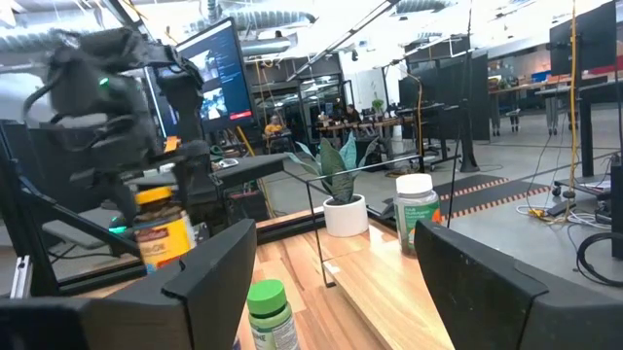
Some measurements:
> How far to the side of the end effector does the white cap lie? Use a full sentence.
The lateral move that lines the hand up with the white cap is 13.6 cm to the right.
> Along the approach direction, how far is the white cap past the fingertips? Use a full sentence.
The white cap lies ahead of the gripper tips, along the gripper axis, by 31.9 cm.
